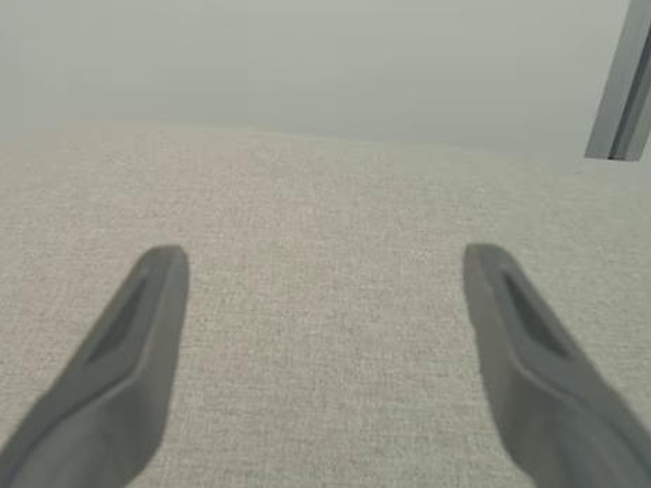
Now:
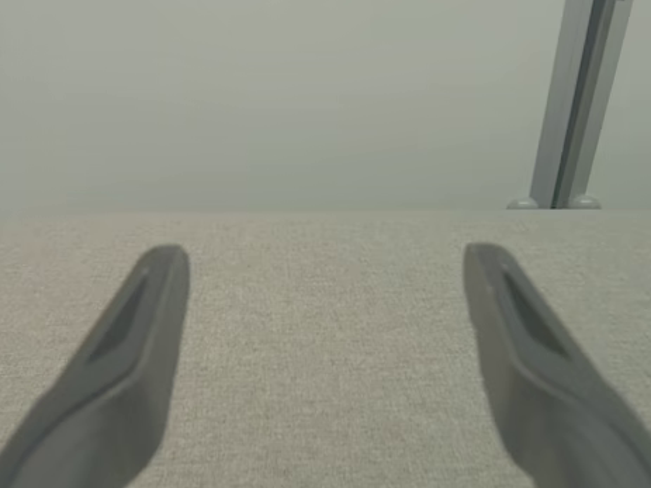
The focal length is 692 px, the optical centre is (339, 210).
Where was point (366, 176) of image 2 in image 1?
[425, 126]
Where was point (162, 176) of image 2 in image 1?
[231, 108]
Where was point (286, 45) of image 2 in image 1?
out of view
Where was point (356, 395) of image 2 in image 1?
[414, 279]
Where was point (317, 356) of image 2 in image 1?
[380, 247]
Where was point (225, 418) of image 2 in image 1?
[299, 283]
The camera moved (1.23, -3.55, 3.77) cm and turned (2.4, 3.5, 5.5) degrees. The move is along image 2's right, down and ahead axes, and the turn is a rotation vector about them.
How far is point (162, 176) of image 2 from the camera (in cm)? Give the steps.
In image 1: (231, 108)
Lens distortion: small
Without the rotation = (231, 108) rotated by (-2.4, -3.5, -5.5) degrees = (180, 149)
Disparity in y = 149 - 176 = -27 px
Pixels from centre = 149 - 210 = -61 px
Depth = (focal length * move down - pixels from centre * move ahead) / disparity = (692 * (-3.55) - (-61) * 3.77) / (-27) = (-2456.6 - (-229.97)) / (-27) = -2226.63 / (-27) = 82.5 cm
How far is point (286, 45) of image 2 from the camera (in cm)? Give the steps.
In image 1: out of view, so can't triangulate
Depth: about 76.5 cm
